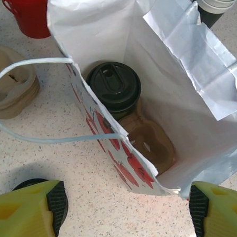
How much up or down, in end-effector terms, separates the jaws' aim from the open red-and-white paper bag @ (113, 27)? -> up 54 mm
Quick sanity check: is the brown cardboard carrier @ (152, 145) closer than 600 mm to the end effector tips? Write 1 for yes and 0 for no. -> 1
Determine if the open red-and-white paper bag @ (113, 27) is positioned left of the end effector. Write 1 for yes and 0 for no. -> 1
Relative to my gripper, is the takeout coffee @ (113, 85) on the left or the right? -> left
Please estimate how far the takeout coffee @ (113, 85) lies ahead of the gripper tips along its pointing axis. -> 235 mm
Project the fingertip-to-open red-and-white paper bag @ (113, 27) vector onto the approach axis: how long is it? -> 236 mm
